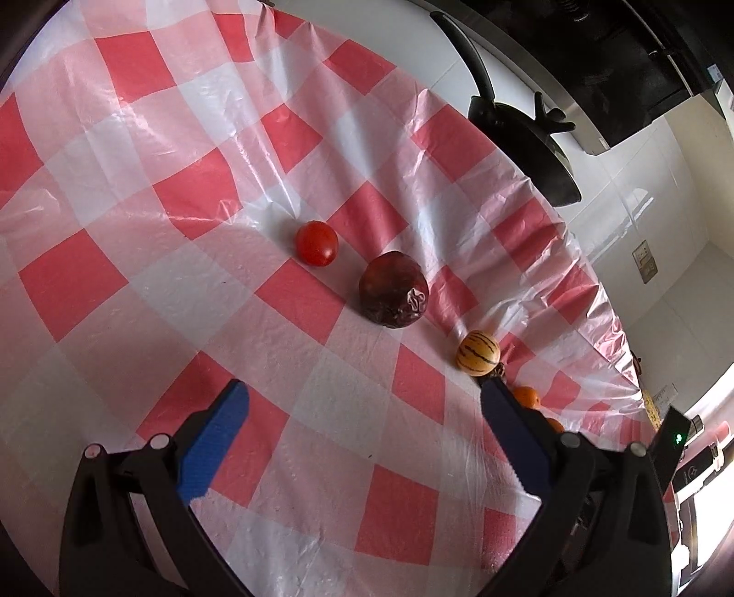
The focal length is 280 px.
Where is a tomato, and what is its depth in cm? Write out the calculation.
Pixel: (316, 243)
Opposite edges: (294, 241), (339, 246)
Apparent span = sqrt((339 - 294)**2 + (246 - 241)**2) = 45 px
Actual span ~ 3.5 cm
Depth = focal length * actual span / apparent span = 280 * 3.5 / 45 = 21.8 cm
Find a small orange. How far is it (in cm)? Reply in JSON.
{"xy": [525, 397], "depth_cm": 27.3}
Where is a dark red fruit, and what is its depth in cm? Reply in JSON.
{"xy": [393, 289], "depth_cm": 20.0}
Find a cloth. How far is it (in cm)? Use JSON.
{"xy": [137, 183], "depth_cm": 11.6}
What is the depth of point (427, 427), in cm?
18.7
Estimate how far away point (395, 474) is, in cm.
14.5
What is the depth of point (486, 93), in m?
0.32
